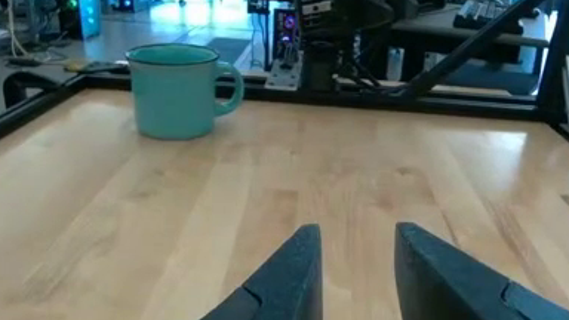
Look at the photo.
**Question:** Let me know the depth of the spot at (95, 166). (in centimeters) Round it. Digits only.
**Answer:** 52

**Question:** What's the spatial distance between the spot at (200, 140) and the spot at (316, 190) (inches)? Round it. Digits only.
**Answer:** 7

